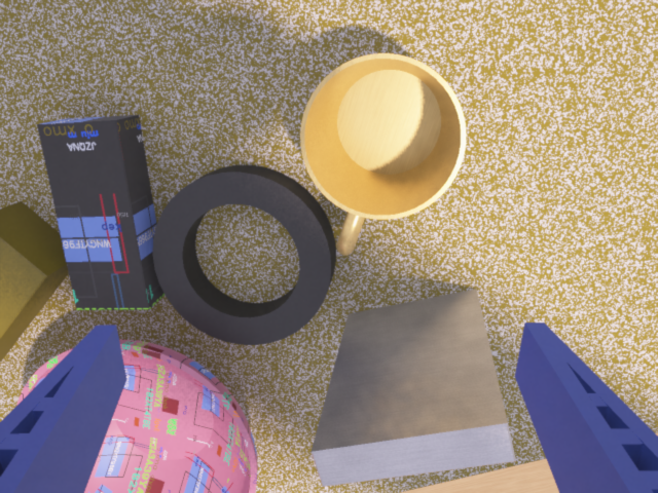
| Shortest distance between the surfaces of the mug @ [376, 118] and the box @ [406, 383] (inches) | 2.1 |
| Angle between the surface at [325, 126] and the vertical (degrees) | 7 |
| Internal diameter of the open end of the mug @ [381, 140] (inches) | 3.0 |
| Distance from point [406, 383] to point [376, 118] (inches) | 6.2 |
